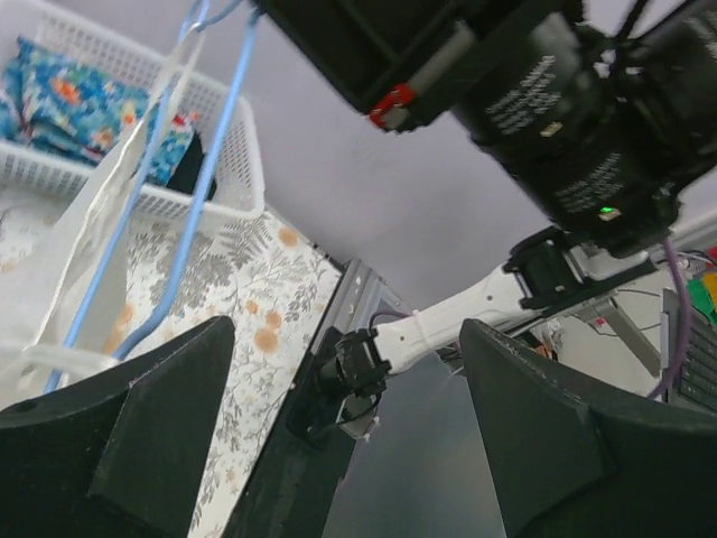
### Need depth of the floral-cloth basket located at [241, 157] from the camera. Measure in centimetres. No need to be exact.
It's about 69 cm away.

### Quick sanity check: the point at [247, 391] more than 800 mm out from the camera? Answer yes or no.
no

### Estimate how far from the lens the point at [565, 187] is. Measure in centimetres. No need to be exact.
20 cm, roughly.

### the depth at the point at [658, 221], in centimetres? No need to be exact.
The camera is 22 cm from the point at [658, 221].

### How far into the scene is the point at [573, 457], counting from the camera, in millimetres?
Around 76 mm.

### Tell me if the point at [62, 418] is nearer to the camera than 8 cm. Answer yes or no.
yes

